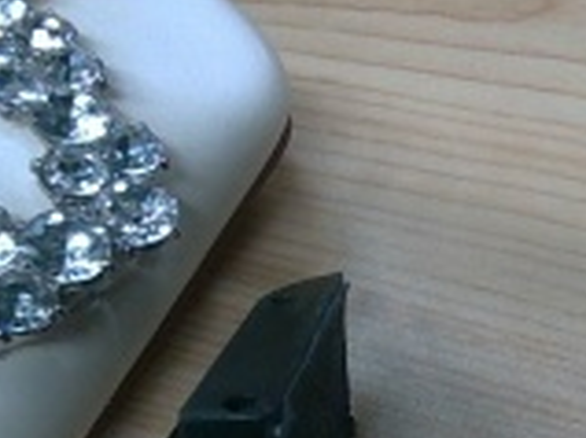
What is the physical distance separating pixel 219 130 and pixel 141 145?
0.043 ft

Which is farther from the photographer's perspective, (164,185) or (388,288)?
(388,288)

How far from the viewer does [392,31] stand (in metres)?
0.148

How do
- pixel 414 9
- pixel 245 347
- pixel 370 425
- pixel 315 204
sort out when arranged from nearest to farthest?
pixel 245 347, pixel 370 425, pixel 315 204, pixel 414 9

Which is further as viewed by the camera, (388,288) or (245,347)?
(388,288)

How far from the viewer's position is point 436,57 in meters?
0.143

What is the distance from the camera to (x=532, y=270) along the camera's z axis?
0.117 metres

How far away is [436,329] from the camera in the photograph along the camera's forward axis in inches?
4.49

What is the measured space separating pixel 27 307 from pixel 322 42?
0.271ft

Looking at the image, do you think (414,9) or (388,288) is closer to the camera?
(388,288)

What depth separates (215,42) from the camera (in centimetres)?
11.1

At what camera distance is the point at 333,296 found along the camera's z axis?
89 mm

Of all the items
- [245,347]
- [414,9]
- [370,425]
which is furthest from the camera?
[414,9]

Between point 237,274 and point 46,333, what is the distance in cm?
4.0

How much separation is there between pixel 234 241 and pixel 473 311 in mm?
39

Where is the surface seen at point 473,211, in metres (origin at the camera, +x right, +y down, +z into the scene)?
(0.028, -0.001, 0.124)

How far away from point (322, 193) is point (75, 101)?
0.045 metres

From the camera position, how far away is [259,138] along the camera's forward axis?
11.1cm

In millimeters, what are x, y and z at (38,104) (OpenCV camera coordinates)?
(-27, -12, 96)

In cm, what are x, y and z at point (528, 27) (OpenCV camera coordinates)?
(4.3, -3.5, 14.4)

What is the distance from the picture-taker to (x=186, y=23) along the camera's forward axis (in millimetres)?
112

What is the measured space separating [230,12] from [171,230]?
0.126 feet

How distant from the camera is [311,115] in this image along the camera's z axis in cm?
14.0
